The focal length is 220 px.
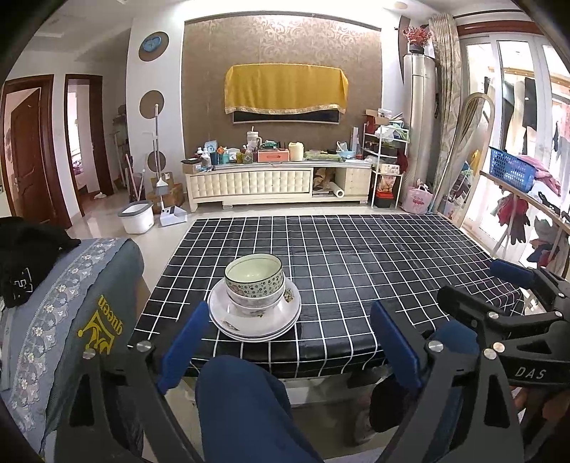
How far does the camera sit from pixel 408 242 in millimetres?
687

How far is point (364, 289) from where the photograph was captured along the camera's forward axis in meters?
0.501

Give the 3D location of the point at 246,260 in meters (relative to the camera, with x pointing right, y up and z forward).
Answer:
(-0.080, -0.041, 0.410)

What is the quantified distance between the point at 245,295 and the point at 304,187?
1.733 meters

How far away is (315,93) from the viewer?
1756 millimetres

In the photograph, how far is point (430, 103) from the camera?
154.2 centimetres

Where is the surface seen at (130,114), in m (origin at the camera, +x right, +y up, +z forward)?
(-1.705, 1.339, 1.606)

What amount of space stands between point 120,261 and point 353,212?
1.832 m

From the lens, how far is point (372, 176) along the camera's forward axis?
198.5cm

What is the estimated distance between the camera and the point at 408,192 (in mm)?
1951

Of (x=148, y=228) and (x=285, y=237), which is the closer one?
(x=285, y=237)

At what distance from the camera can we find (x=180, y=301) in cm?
45.1

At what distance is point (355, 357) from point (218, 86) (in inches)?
91.16

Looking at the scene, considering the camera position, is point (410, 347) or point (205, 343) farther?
point (205, 343)

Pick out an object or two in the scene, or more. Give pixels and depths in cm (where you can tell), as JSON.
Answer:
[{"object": "grey embroidered cover", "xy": [71, 313]}, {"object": "cluttered TV cabinet", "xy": [278, 178], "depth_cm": 189.2}, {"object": "white floral bowl", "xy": [254, 306], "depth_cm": 35.5}, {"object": "dotted bowl", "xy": [253, 281], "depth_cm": 33.6}, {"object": "table", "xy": [356, 270], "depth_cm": 56.3}]

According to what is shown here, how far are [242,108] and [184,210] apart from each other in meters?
1.139

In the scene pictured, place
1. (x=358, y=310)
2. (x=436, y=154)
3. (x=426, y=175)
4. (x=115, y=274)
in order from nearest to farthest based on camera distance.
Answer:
(x=358, y=310) < (x=115, y=274) < (x=436, y=154) < (x=426, y=175)

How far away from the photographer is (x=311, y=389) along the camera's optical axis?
0.567 metres
